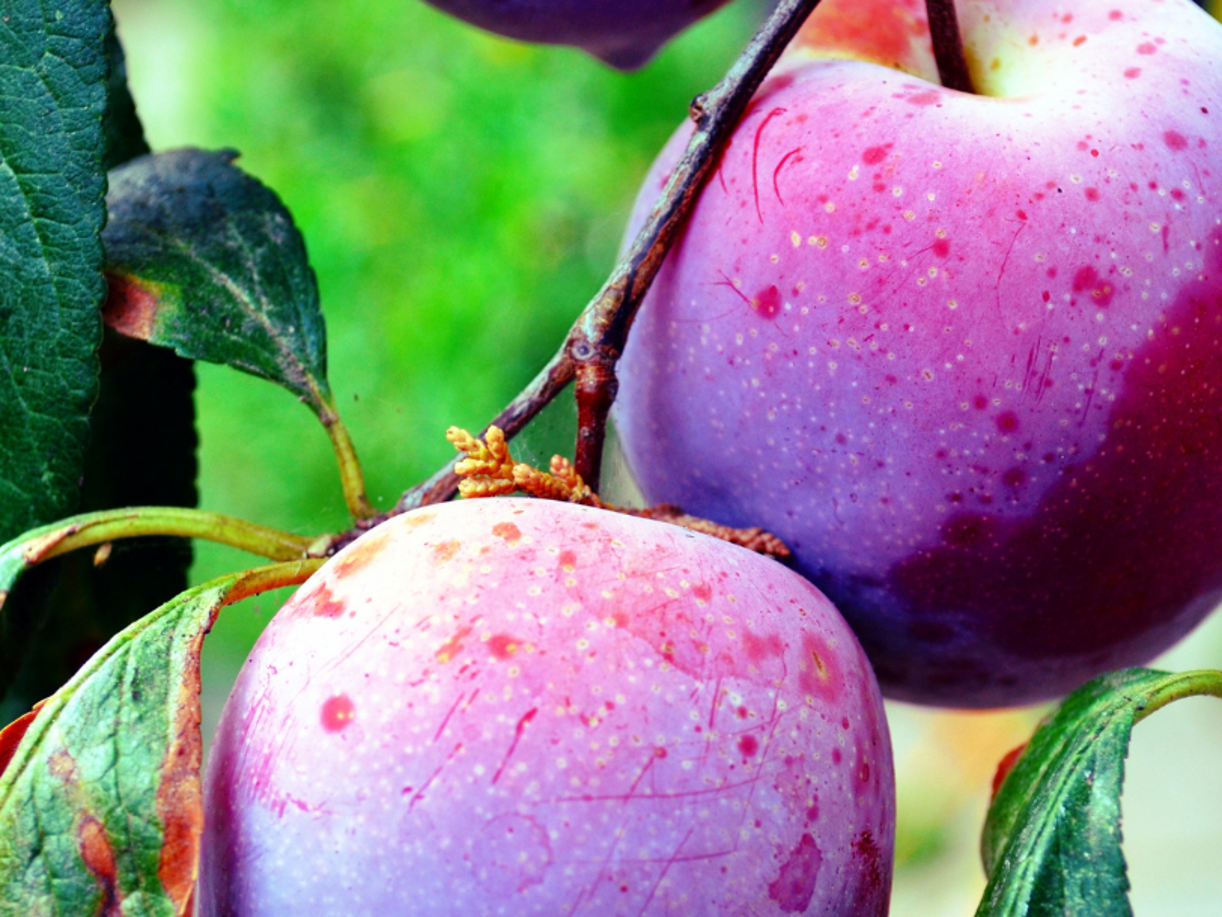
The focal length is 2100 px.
How wide do my fingers need to spread to hold the green stem @ (160, 526)? ~0.002 m
Guess how far the plum @ (995, 318) is from the lens. ~0.133 m
I'm curious how wide the green leaf @ (215, 270) is. ~0.015 m
what's the real distance the green leaf @ (215, 270) to the green stem @ (160, 526) ~0.022 m
